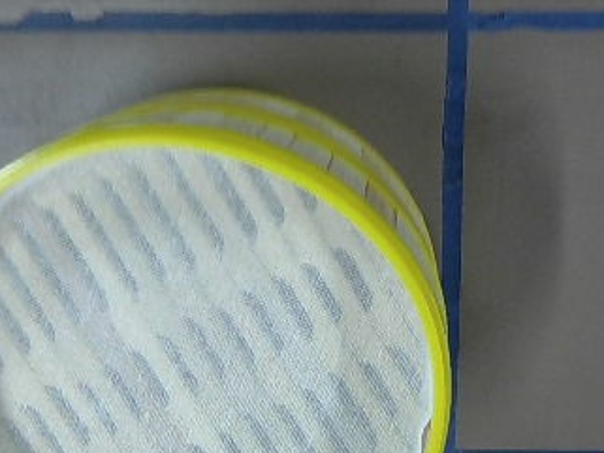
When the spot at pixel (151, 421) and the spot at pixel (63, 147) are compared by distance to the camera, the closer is the spot at pixel (63, 147).
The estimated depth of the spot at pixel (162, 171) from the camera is 36.1 cm.
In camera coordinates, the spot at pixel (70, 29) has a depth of 43.7 cm.
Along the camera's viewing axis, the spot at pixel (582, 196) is 43.5 cm out.
